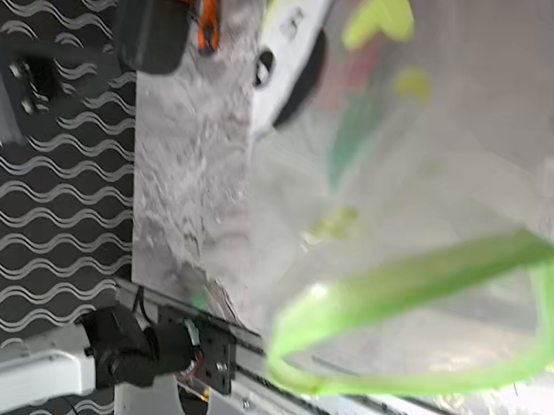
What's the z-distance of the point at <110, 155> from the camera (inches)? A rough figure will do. 34 in
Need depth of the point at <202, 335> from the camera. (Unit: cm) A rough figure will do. 60 cm
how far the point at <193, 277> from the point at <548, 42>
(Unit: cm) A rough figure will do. 48 cm
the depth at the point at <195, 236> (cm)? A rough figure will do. 63 cm
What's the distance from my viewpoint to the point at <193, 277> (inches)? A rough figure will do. 25 in
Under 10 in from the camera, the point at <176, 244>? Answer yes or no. no
